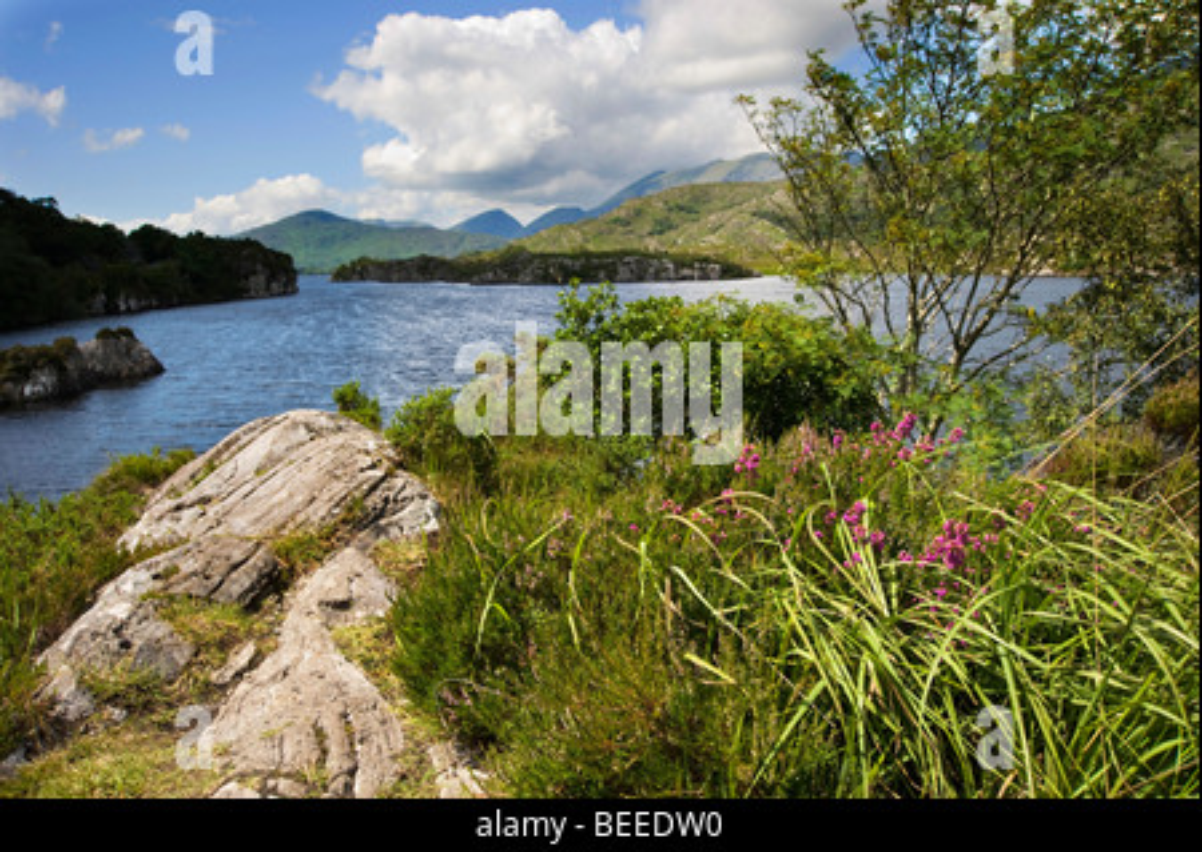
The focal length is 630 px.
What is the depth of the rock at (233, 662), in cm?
396.3
